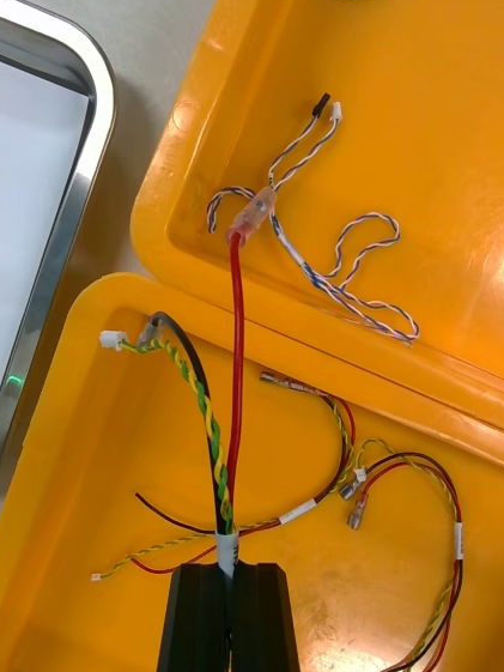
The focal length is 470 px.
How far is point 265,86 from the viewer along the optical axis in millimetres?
247

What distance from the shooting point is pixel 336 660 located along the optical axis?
296 mm

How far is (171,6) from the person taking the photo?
24.4 cm

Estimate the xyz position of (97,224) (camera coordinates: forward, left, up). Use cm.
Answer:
(26.0, 8.6, 6.2)

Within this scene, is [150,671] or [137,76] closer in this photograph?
[137,76]

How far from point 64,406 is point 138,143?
146 mm

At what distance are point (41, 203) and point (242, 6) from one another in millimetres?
143

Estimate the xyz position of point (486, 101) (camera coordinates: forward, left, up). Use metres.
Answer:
(0.249, -0.120, 0.120)

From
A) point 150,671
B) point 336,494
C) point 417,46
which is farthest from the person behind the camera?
point 150,671

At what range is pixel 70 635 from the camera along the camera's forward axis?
0.29 metres

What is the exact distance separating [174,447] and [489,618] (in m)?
0.22

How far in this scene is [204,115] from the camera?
18.7 cm

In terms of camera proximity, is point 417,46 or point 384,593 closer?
point 417,46

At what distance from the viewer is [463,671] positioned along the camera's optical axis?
0.976 ft

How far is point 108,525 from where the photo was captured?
283 millimetres

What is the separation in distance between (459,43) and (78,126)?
200mm

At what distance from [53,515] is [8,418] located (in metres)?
0.06

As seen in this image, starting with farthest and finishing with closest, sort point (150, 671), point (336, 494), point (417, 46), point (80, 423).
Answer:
point (150, 671) > point (336, 494) > point (417, 46) > point (80, 423)

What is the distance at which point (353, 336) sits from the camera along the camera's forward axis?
0.20 m

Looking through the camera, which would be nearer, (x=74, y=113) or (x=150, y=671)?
(x=74, y=113)

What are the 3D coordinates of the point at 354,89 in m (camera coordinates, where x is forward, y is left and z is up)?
(0.248, -0.053, 0.127)

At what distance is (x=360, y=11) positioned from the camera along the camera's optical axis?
0.24 metres

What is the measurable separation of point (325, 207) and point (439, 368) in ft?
0.34
